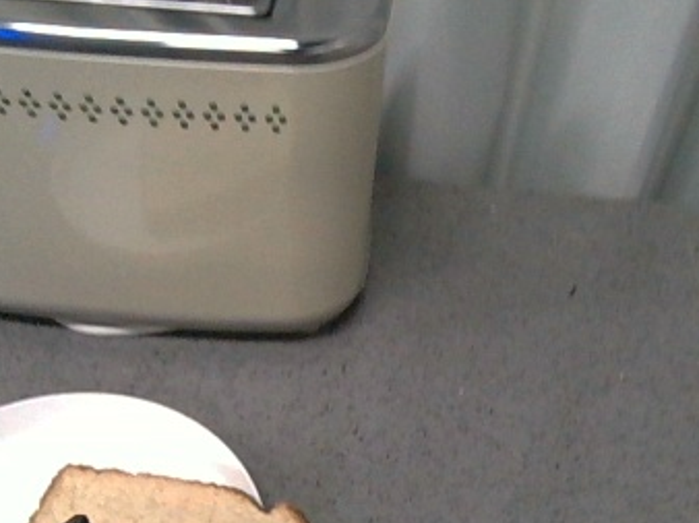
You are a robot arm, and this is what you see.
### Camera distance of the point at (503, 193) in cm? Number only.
60.4

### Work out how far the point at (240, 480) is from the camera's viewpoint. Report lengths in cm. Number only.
37.2

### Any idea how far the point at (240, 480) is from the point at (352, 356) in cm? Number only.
11.5

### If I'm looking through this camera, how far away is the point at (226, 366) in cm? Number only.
45.3

